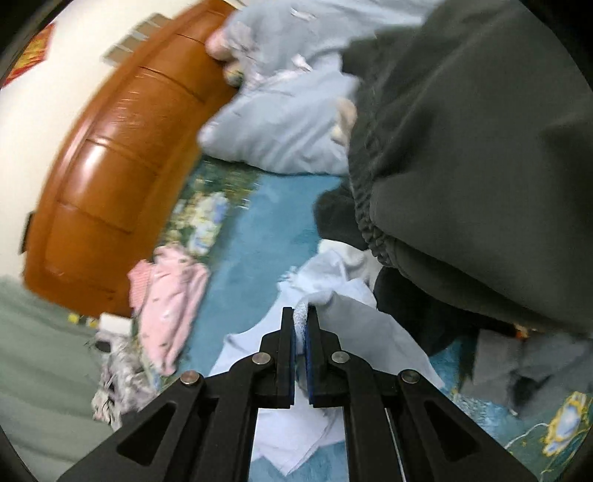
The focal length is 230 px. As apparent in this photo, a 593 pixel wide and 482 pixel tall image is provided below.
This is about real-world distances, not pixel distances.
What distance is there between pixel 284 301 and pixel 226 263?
0.200m

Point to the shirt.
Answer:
(355,329)

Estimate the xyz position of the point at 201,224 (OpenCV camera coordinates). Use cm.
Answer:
(-27.1, -8.8, 62.1)

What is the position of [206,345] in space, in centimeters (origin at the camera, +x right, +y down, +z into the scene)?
(-18.9, 19.5, 43.6)

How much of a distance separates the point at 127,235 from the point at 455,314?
100.2cm

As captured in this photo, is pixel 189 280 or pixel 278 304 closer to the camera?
pixel 278 304

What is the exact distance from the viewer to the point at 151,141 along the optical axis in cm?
69.9

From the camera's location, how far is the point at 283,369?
77mm

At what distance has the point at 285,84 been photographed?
35.3cm

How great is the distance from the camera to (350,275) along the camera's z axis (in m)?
0.256

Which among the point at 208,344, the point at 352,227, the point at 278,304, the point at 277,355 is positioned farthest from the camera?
the point at 208,344

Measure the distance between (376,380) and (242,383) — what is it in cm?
4.6

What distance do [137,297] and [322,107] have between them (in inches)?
35.97

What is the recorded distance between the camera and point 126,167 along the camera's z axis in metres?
0.659

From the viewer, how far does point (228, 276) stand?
0.463 metres

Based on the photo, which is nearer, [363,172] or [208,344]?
[363,172]

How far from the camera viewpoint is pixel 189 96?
2.421 ft

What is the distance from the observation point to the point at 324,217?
0.305m
